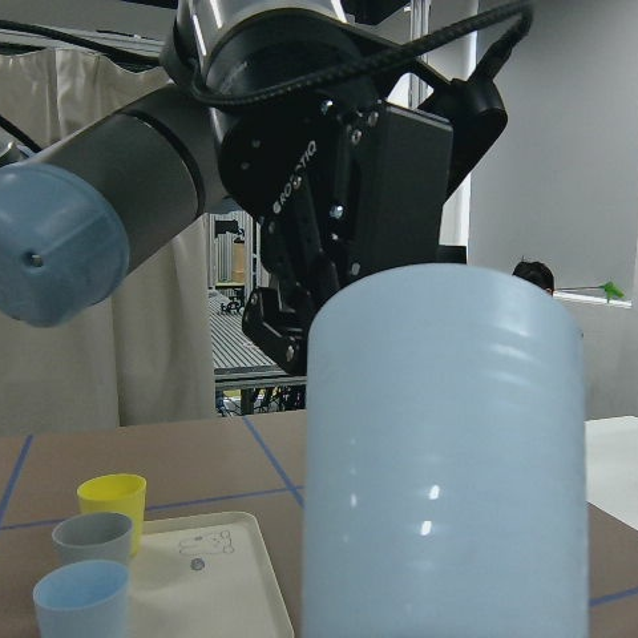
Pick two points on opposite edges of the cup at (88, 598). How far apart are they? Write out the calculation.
Actual size: about 7.5 cm
Edge pixels: (33, 598), (126, 598)
Apparent size = 126 - 33 = 93 px
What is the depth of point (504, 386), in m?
0.149
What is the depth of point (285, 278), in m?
0.278
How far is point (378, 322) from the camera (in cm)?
15.6
